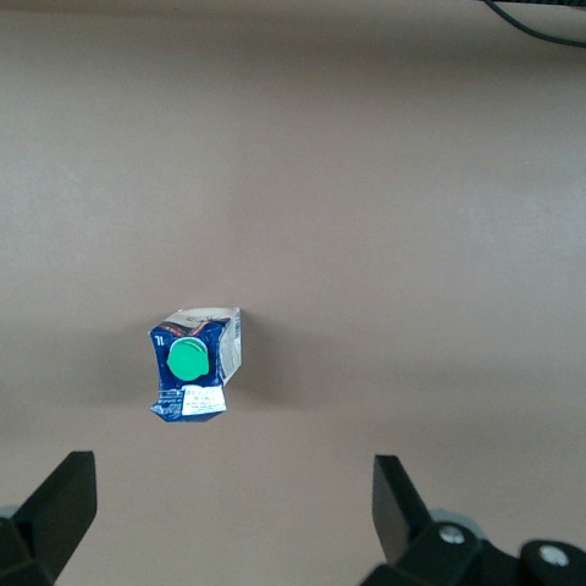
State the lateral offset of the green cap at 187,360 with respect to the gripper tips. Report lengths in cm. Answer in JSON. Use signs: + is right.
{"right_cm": -5.3}
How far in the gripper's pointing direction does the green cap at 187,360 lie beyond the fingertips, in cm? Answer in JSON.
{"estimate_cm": 21.1}
